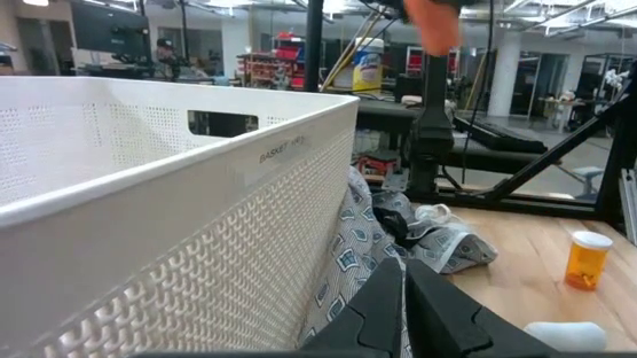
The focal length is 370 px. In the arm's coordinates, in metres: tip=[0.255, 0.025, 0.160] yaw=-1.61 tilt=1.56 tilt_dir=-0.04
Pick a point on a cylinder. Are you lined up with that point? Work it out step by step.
Cylinder: at (568, 336)
Going straight down, the gripper lands: below the image
Offset right in the image: about 0.187 m
Offset up in the image: about 0.185 m
Image right, in the arm's axes = (cos(yaw), sin(yaw)) = (cos(-1.61), sin(-1.61)) = (-0.039, -0.999)
Image up, in the arm's axes = (-sin(yaw), cos(yaw)) = (0.999, -0.039)
Move = offset right * image right + offset up * image up = 0.187 * (-0.039, -0.999) + 0.185 * (0.999, -0.039) = (0.178, -0.194) m
Goal = tip + move = (0.255, 0.025) + (0.178, -0.194) = (0.433, -0.169) m
Length of the move = sqrt(0.178^2 + (-0.194)^2) = 0.263 m
Lined up (within 0.02 m)? 0.263 >= 0.02, so no
